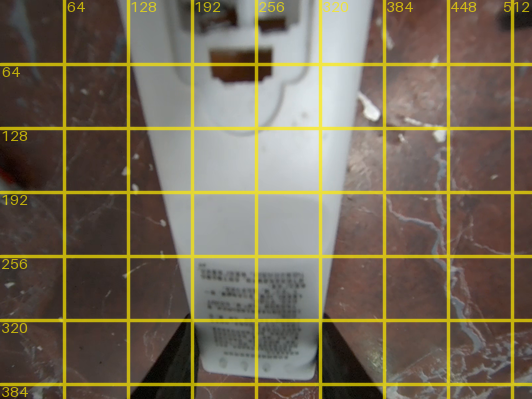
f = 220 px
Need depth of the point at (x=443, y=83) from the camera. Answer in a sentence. The distance between the lens and the point at (x=443, y=83) is 6.2 centimeters.
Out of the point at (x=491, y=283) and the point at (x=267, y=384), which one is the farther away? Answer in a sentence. Comparing the point at (x=491, y=283) with the point at (x=267, y=384), the object at greater depth is the point at (x=267, y=384).
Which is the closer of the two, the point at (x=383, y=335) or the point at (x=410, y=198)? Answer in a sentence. Comparing the point at (x=383, y=335) with the point at (x=410, y=198), the nearer to the camera is the point at (x=410, y=198).
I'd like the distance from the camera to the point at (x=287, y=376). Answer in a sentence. The point at (x=287, y=376) sits 9.0 centimeters from the camera.
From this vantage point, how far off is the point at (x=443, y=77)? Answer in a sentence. Measured from the camera, the point at (x=443, y=77) is 6.1 centimeters away.
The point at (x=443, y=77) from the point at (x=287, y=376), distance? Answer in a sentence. The actual distance between the point at (x=443, y=77) and the point at (x=287, y=376) is close to 10.8 centimeters.
